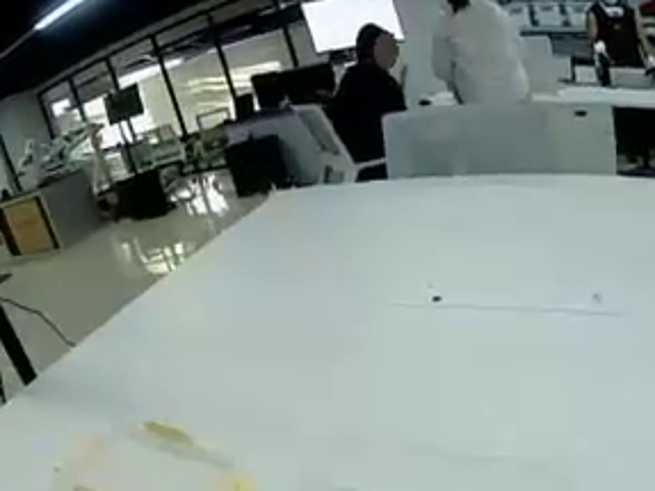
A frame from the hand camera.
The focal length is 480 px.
How far away does point <156, 240> sit from the point where this was shot? A rough figure will do. Answer: The camera is 387cm from point <156, 240>.
Which is further off, point <425, 441> or point <62, 229>? Answer: Point <62, 229> is deeper.
the depth at point <206, 380>? A rough figure will do. Answer: 50cm or so.
How far is point <373, 190> from me, looking through this camera? A rough figure will do. Answer: It's 114cm away.
Tell me the distance from the camera to point <389, 364>. A rough figure will do. Answer: About 48cm from the camera.
